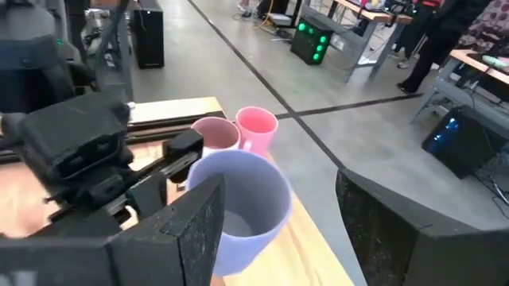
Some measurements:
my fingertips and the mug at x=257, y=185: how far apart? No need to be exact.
It's 0.14 metres.
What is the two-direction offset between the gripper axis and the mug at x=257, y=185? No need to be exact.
Go 0.01 metres to the left and 0.07 metres down.
